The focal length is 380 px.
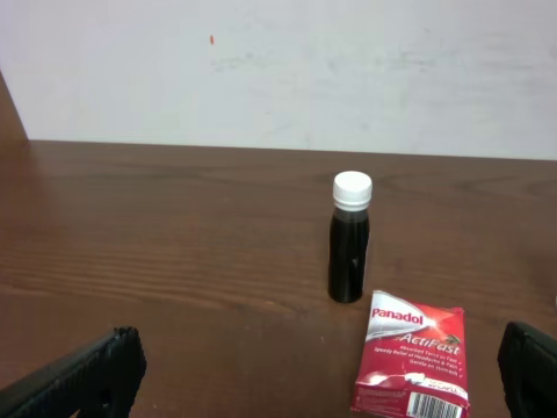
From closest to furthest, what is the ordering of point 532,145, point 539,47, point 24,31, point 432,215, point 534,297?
point 534,297 < point 432,215 < point 539,47 < point 532,145 < point 24,31

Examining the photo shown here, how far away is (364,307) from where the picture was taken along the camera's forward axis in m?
0.324

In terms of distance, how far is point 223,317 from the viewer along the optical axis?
0.325m

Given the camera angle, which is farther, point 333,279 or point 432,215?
point 432,215

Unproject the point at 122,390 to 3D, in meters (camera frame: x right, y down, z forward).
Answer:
(-0.036, 0.042, 0.090)

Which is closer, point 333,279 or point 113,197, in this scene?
point 333,279

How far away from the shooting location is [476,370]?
0.865 feet

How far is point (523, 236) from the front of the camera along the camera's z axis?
0.395m

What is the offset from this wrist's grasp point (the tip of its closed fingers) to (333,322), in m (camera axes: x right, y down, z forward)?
(0.039, 0.061, 0.217)

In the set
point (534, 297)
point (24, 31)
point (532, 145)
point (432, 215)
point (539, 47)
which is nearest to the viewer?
point (534, 297)

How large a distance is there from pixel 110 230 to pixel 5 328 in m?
0.142

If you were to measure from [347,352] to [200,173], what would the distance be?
362mm

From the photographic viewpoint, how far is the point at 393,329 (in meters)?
0.258

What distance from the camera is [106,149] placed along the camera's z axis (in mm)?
656

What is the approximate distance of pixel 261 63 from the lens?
1.827 feet

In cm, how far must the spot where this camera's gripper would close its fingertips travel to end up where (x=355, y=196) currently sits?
19.7

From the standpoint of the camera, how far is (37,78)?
0.639 metres

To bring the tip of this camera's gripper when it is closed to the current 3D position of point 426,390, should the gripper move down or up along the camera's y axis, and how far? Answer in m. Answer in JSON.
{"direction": "down", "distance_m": 0.077}

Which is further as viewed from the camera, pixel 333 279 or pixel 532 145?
pixel 532 145

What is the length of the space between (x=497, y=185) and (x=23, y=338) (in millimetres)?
553

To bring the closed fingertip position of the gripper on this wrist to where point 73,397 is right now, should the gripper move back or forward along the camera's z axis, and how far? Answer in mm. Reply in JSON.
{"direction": "back", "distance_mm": 21}

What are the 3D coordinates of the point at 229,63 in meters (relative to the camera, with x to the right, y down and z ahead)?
(-0.072, -0.216, 0.566)

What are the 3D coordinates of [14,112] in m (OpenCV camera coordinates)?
(-0.446, -0.165, 0.679)

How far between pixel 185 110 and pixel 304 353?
18.01 inches

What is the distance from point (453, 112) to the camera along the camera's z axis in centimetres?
54.1

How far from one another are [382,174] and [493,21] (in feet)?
0.815

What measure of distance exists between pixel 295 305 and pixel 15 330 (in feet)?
0.757
